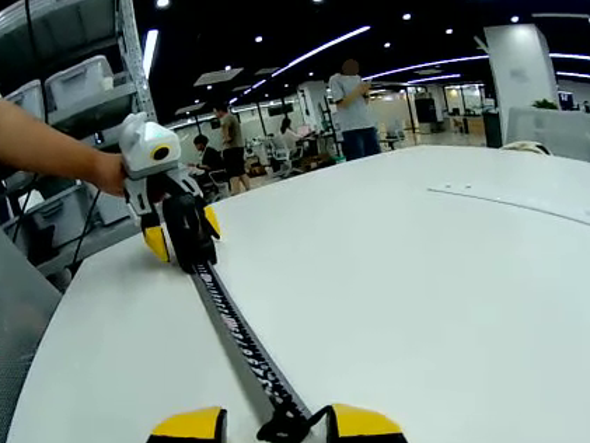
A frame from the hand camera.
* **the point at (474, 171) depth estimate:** 52.2 cm.
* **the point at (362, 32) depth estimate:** 445.2 cm.
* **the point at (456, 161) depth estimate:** 64.4 cm.
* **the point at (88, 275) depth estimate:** 42.2 cm.
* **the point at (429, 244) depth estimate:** 26.6 cm.
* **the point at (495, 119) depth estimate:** 407.6 cm.
